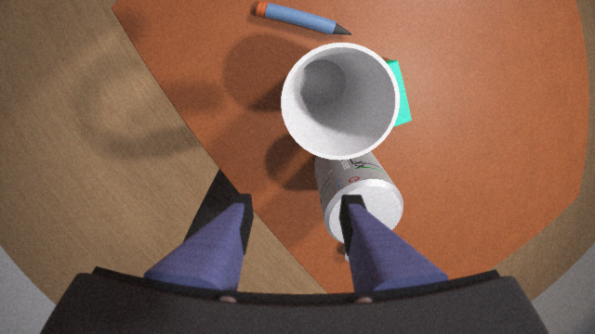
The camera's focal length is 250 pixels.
- What's the camera's distance to point x=67, y=257?
[a] 230.2 centimeters
[b] 154.8 centimeters
- [b] 154.8 centimeters
- How far is the cup at x=340, y=101 from me, looking through this camera?
[a] 14.7 centimeters
[b] 8.3 centimeters
[c] 26.3 centimeters
- [c] 26.3 centimeters
- Compute the depth of the marker at x=299, y=19 in camera coordinates.
[a] 22.1 centimeters
[b] 45.6 centimeters
[c] 94.0 centimeters
- [a] 22.1 centimeters
- Estimate the camera's range to the can at x=356, y=181.
[a] 33.4 centimeters
[b] 20.1 centimeters
- [b] 20.1 centimeters
- camera to point x=526, y=66 distance pls
[a] 52.6 centimeters
[b] 24.7 centimeters
- [b] 24.7 centimeters
- In this image, which is closer: point x=573, y=181 or point x=186, y=217?
[a] point x=573, y=181
[b] point x=186, y=217
- [a] point x=573, y=181
- In terms of distance to the camera, which is greater: point x=140, y=11 or point x=119, y=233?
[a] point x=119, y=233
[b] point x=140, y=11
- [a] point x=119, y=233
- What distance separates point x=319, y=168 from the camera?
[a] 171.3 centimeters
[b] 27.1 centimeters
[c] 92.6 centimeters
[d] 50.1 centimeters
- [b] 27.1 centimeters
